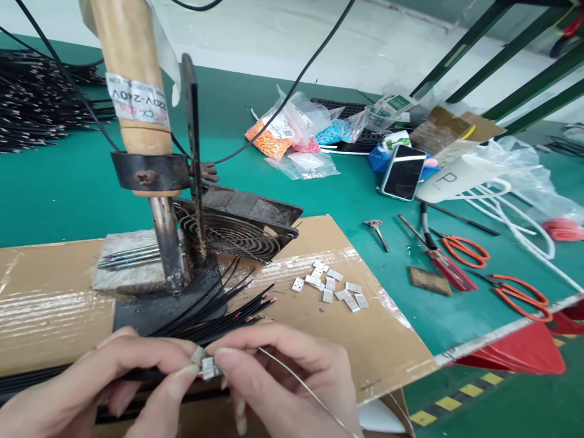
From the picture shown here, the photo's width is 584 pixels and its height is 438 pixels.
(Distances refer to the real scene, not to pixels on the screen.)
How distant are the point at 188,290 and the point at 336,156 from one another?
1.673 feet

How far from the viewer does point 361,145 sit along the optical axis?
0.55 m

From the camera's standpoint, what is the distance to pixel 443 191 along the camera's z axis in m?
0.47

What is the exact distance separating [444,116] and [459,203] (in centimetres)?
28.4

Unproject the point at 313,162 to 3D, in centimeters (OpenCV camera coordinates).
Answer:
(4.5, -17.6, 47.0)

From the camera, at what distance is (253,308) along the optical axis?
203 mm

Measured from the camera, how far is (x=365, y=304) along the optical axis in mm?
263

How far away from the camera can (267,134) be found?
40.6 cm

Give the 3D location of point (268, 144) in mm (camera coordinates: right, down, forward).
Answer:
(-55, -215, 417)

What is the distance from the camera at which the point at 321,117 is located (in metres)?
0.43

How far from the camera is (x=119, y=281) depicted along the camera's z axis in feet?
0.47

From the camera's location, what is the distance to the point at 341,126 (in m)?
0.51

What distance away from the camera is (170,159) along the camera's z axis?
0.263 ft

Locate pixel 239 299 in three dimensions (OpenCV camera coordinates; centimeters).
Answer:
(-6.3, 12.7, 21.8)

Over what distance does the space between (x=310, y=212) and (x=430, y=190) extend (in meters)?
0.30

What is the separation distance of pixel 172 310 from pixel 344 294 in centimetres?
21.0
